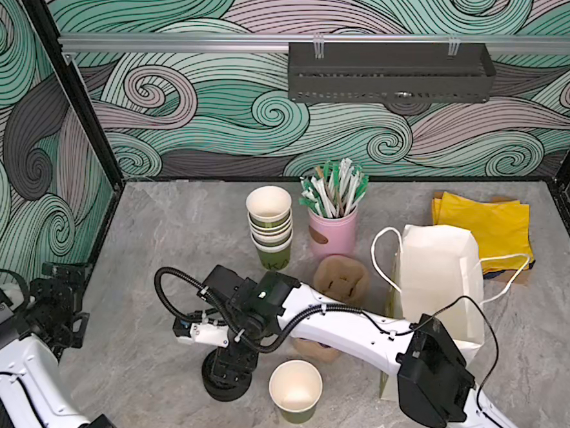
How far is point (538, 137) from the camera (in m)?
1.189
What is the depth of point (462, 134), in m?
1.181
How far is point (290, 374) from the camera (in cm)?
79.5
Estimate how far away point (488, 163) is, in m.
1.250
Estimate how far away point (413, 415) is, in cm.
60.6
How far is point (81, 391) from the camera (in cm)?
88.1
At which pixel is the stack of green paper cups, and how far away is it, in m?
(269, 209), 0.965 m
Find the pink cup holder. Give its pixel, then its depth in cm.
(328, 235), 99.4 cm
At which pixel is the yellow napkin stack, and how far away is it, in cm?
(503, 231), 107.7 cm
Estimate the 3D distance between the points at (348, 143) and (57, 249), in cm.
71.4
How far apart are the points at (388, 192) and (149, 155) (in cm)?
63.1
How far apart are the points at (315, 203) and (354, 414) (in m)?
0.395
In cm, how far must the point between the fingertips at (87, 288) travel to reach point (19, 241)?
20.4
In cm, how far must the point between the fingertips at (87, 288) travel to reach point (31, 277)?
20.8
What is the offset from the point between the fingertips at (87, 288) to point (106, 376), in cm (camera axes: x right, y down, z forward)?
-1.4, 18.4, 10.3
